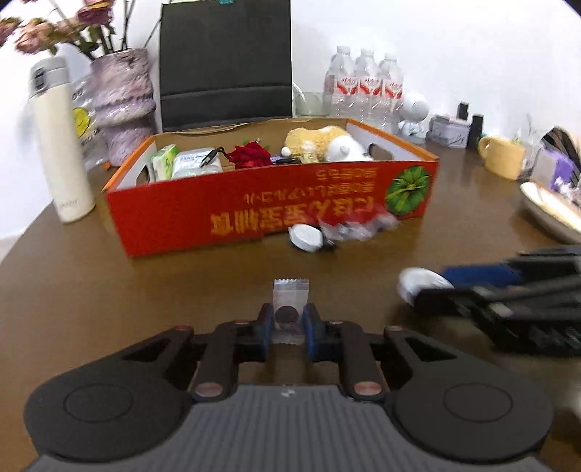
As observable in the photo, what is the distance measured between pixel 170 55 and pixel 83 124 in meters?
0.248

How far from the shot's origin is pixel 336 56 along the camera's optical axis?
50.9cm

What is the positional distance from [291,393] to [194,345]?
4.5cm

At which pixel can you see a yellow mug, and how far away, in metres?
(503, 158), 0.440 metres

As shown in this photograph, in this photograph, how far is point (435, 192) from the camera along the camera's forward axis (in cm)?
35.6

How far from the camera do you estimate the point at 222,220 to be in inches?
8.91

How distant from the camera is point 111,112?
385 millimetres

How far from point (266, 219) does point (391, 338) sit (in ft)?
0.565

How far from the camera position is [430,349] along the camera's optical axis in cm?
7.6

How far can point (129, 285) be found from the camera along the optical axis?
19.9 centimetres

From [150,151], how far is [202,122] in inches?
6.66

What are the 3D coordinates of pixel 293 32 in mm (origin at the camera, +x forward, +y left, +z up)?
(475, -10, 474)

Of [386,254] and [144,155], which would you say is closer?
[386,254]

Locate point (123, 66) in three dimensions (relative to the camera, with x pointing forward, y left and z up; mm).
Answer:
(349, 304, 325)

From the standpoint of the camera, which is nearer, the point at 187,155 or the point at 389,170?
the point at 389,170

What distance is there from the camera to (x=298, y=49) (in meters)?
0.502

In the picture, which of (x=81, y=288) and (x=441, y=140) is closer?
(x=81, y=288)

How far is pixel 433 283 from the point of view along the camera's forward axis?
161 millimetres
